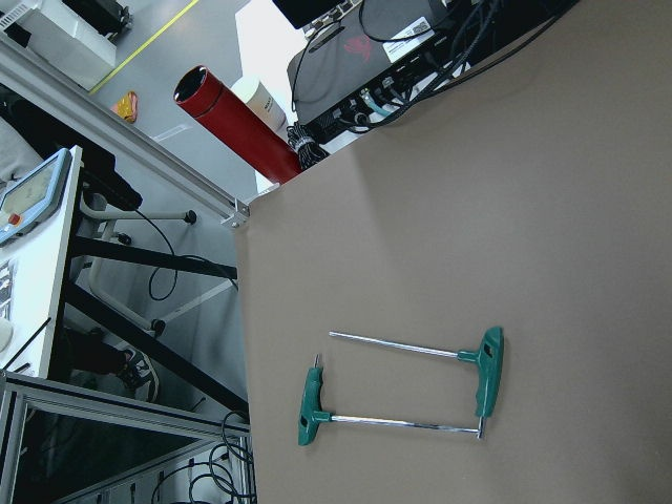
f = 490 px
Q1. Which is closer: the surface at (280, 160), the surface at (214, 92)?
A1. The surface at (214, 92)

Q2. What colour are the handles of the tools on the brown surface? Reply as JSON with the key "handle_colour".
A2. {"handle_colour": "green"}

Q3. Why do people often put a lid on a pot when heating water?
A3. A lid keeps heat and steam in, so the water boils sooner and less energy is used.

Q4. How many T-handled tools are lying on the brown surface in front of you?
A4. There are two of them.

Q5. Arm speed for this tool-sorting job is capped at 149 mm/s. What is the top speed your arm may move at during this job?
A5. My arm may move at up to 149 mm/s.

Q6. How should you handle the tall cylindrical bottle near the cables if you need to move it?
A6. I should grip it firmly around its body, keep it upright once lifted, and avoid snagging the nearby cables.

